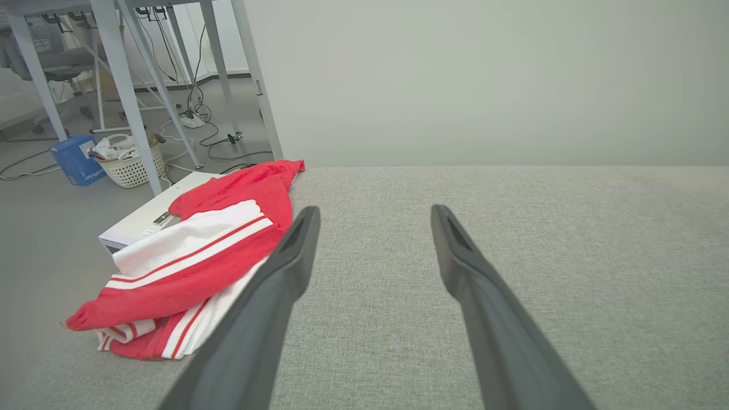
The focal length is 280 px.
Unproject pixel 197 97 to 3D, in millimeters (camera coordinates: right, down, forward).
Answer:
(-1198, -709, 1980)

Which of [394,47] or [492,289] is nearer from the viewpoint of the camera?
[492,289]

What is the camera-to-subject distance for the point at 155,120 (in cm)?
196.8

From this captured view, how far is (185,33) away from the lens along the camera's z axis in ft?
7.976

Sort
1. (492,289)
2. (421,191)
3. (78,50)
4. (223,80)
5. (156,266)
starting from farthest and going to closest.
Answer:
(78,50), (223,80), (421,191), (156,266), (492,289)

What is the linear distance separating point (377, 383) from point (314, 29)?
2.022ft

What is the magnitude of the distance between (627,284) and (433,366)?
0.198 metres

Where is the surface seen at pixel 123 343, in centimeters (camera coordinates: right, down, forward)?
(-21.1, 13.0, 23.3)

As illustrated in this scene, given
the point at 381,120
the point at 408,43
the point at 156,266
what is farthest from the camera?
the point at 381,120

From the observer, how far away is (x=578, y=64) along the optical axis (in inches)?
20.80

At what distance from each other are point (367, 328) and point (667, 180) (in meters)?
0.492

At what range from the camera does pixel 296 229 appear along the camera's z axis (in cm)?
9.4

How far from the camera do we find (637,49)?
496mm

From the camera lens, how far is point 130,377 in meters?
0.218

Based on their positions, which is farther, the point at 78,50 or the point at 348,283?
the point at 78,50

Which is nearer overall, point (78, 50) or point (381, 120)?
point (381, 120)

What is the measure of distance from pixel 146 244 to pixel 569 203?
47.6cm

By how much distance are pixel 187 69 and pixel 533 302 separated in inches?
107.41

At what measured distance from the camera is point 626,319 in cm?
22.0

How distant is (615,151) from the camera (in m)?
0.612

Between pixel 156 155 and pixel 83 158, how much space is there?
1.111ft

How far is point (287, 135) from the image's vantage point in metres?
0.727

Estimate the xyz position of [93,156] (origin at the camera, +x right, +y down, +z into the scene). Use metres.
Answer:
(-1.123, -0.164, 1.111)
